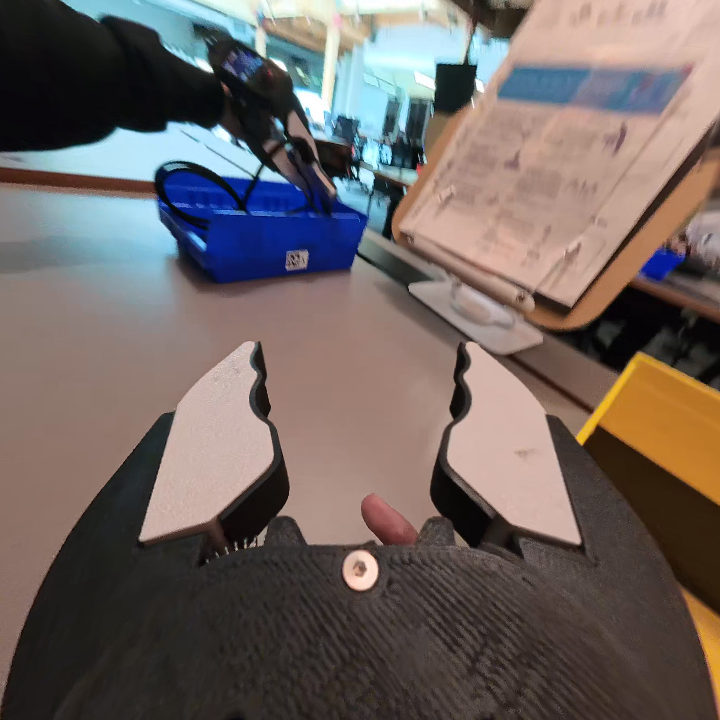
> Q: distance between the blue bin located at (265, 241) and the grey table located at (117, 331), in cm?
22.3 cm
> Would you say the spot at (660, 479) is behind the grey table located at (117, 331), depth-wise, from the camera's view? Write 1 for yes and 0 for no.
0
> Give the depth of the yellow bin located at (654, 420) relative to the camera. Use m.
0.323 m
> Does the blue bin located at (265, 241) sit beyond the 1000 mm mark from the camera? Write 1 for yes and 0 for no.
0
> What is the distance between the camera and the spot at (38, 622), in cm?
4.7 cm
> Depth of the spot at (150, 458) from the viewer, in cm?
7.3 cm
